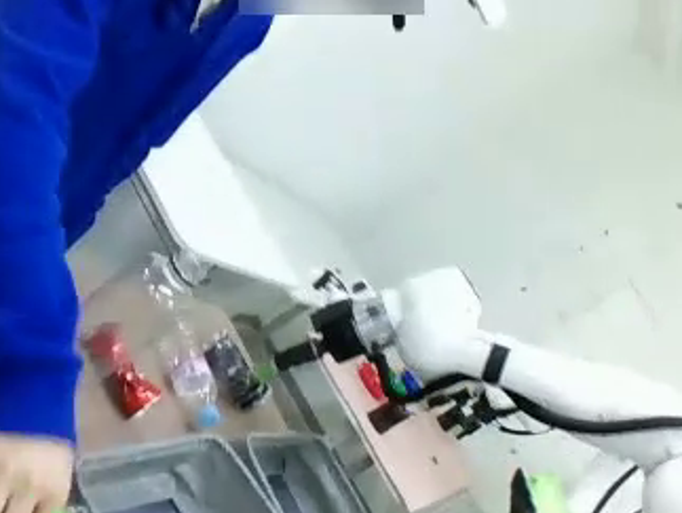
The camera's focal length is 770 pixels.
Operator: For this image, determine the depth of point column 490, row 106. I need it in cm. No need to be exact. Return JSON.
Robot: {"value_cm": 341}
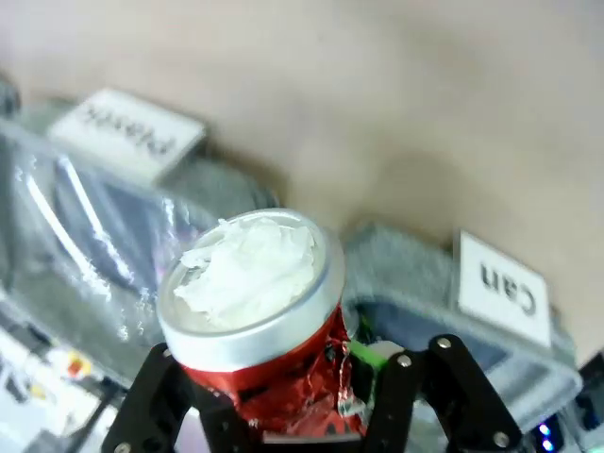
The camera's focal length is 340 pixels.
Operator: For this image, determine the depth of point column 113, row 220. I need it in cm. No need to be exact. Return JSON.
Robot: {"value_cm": 32}
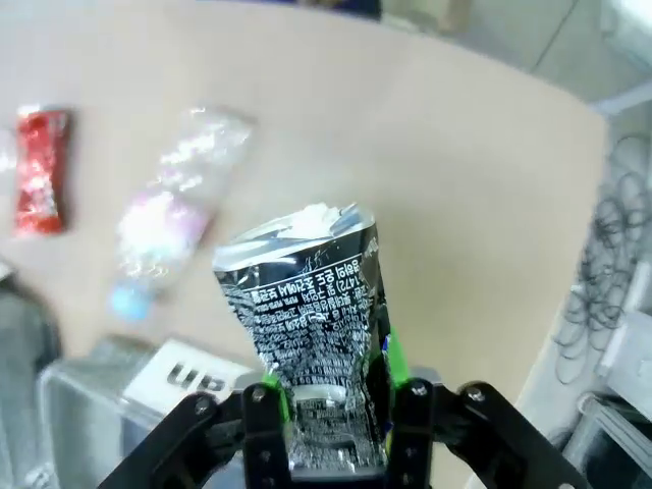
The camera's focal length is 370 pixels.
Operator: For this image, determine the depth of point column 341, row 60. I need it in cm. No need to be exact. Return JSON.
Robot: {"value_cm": 25}
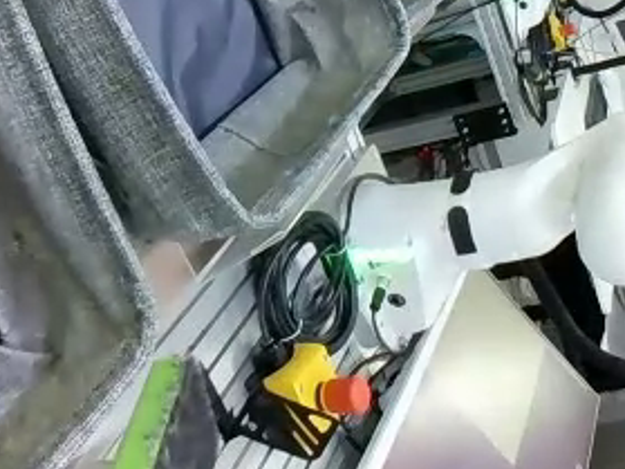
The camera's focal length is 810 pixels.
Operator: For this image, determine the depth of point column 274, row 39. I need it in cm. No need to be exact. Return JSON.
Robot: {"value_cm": 64}
